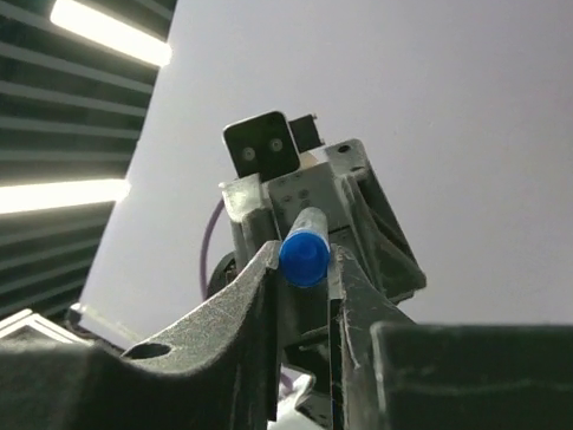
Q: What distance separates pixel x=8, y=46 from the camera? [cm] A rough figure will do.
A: 222 centimetres
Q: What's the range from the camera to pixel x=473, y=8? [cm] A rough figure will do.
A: 68 centimetres
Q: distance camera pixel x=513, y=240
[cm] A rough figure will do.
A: 72 centimetres
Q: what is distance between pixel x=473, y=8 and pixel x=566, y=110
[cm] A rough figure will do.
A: 19 centimetres
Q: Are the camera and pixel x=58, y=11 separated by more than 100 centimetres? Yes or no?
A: Yes
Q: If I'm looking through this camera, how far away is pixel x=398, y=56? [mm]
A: 717 millimetres
